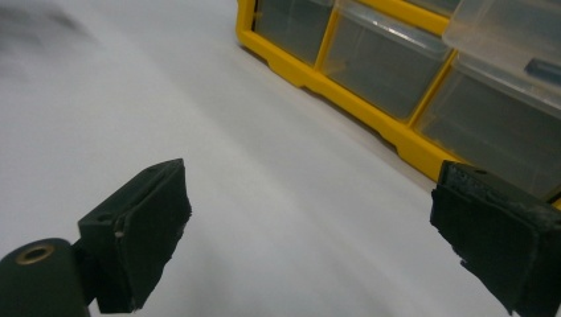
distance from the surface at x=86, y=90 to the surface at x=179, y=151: 11.0 cm.
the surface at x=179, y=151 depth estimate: 21.8 cm.
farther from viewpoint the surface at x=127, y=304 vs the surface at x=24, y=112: The surface at x=24, y=112.
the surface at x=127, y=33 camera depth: 34.8 cm.
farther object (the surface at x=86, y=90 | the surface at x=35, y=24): The surface at x=35, y=24.
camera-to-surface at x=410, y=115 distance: 27.0 cm.
